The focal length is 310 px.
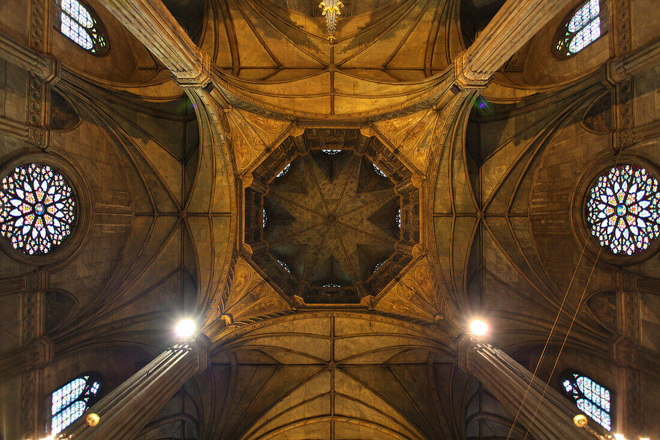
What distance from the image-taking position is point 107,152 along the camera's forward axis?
12.8 metres

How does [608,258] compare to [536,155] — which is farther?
[536,155]

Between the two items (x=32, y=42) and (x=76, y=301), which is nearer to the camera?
(x=32, y=42)

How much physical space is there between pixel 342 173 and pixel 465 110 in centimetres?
804

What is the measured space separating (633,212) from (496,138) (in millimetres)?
5553

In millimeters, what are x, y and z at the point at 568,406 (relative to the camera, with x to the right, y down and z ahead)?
(5165, 4041, 6801)

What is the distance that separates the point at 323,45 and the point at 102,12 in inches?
353

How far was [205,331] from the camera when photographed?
1238 centimetres

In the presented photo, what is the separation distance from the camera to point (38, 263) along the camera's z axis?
10.9m

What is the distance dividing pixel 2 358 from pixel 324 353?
1168 cm

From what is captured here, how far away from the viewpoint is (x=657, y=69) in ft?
30.6

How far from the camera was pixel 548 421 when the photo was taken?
6641 mm

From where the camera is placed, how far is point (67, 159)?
37.8 ft

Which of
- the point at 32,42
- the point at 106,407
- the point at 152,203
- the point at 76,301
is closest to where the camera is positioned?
the point at 106,407

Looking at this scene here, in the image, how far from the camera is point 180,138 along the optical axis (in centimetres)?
1439

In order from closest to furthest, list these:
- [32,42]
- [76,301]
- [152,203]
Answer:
[32,42] < [76,301] < [152,203]

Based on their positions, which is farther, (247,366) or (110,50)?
(247,366)

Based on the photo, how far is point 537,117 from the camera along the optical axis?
12.8 m

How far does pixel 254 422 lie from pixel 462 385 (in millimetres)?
10362

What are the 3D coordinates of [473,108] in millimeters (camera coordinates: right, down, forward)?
(6499, -5047, 14203)

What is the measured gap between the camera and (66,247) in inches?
457

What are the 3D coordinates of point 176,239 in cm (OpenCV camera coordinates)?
(-716, 92, 1462)

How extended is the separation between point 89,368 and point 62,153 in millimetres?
8578
